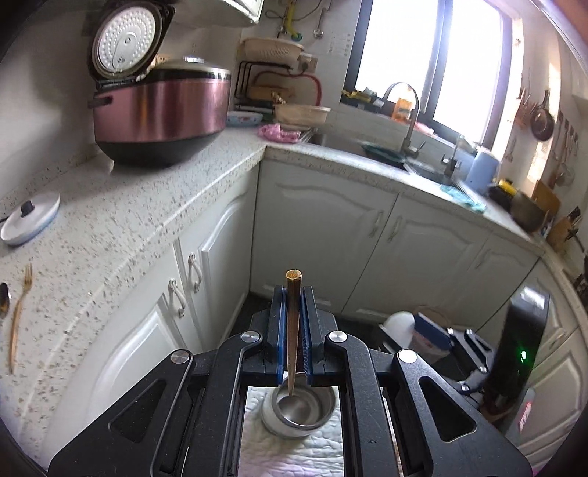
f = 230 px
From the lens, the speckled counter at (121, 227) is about 241 mm away.
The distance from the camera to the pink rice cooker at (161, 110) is 298 mm.
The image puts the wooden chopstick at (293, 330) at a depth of 115 mm.
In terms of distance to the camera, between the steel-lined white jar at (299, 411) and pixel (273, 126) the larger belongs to pixel (273, 126).
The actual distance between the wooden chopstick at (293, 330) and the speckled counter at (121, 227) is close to 268 mm.
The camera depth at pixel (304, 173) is 683 mm.
